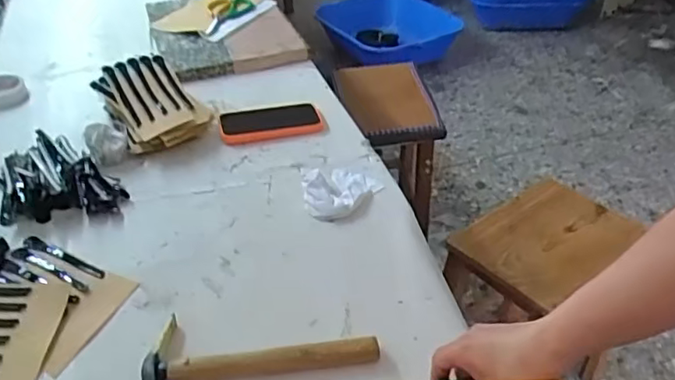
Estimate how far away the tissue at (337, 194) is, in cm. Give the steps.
Edge pixels: (301, 186), (383, 186)
True size ≈ 11.6 cm
Apparent size = 383 - 301 = 82 px
Focal length ≈ 610 px
Distance = focal length · true size / apparent size = 610 · 11.6 / 82 = 86.3 cm
